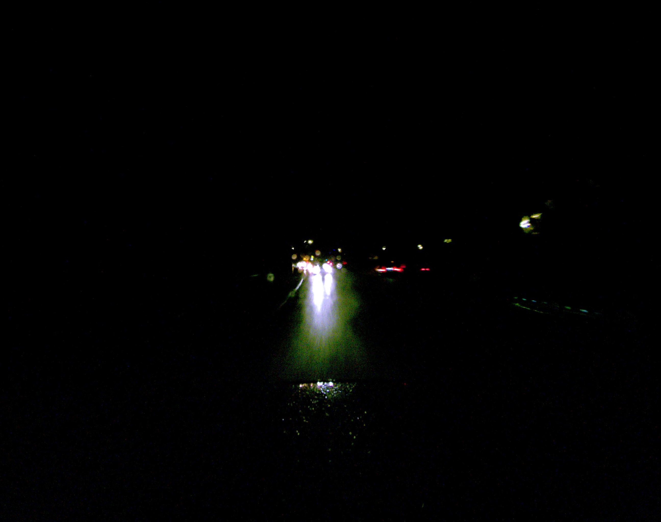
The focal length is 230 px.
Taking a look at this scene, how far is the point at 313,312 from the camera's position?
7.75m

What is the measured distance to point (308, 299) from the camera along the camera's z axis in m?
10.6

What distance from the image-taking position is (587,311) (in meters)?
6.78

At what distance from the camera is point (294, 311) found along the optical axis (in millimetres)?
8041

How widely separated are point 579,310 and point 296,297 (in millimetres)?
10079

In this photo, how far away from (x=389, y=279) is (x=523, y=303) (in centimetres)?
1215

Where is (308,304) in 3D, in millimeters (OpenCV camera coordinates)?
(-905, 1612, 9166)

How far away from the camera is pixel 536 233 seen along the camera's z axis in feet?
121

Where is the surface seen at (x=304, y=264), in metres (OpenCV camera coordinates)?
(-8.34, 0.18, 69.96)

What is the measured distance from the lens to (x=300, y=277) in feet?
72.2

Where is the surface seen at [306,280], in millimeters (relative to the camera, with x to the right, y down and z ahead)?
(-2295, 1523, 21017)

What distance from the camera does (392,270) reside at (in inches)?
712

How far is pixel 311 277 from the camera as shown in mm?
23802

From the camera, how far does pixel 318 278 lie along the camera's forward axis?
74.3 ft
